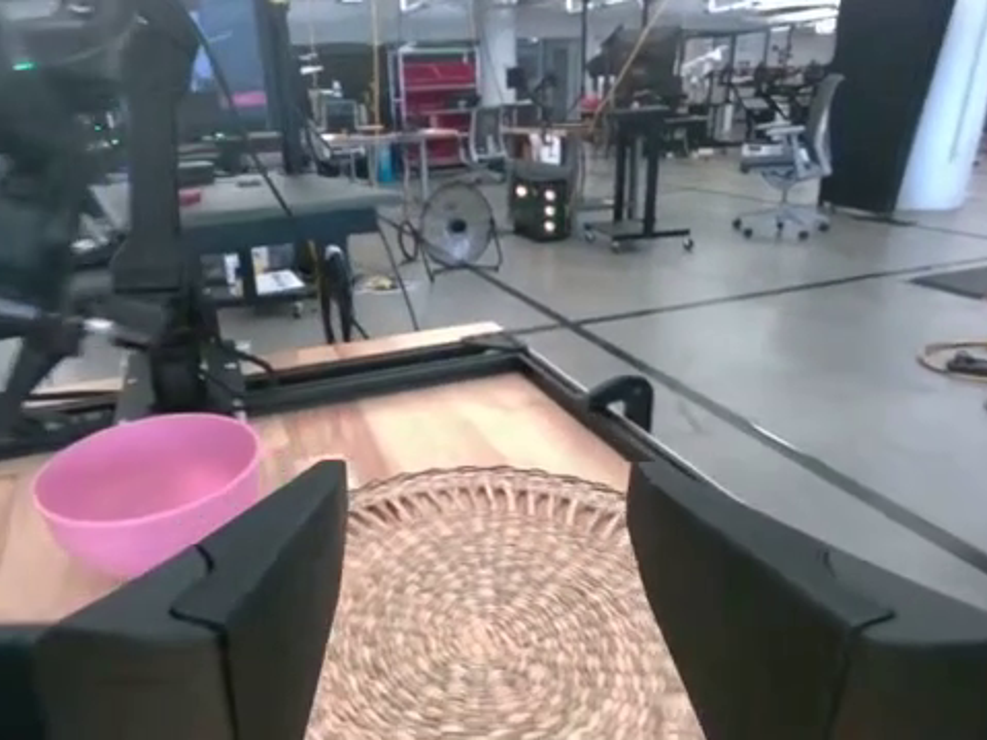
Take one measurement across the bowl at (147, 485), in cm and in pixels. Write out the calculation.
Actual size ~ 15.1 cm
Edge pixels: (54, 539), (250, 428)
Size in the image = sqrt((250 - 54)**2 + (539 - 428)**2) = 225 px
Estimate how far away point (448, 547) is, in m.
0.475
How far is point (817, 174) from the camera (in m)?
4.925
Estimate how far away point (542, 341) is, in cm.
325.2
